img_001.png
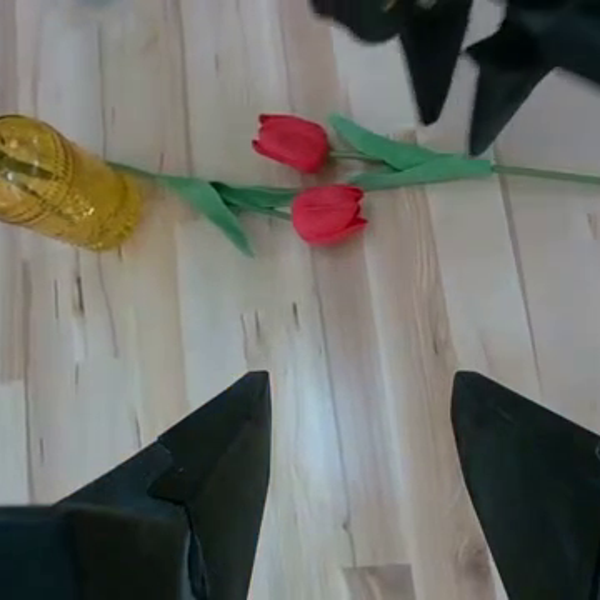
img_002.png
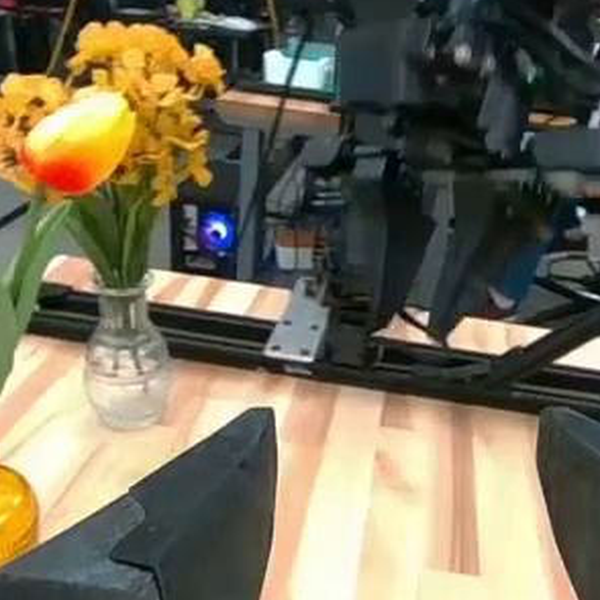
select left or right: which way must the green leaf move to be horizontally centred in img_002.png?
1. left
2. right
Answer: 2
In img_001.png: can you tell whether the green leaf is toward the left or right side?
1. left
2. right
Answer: 2
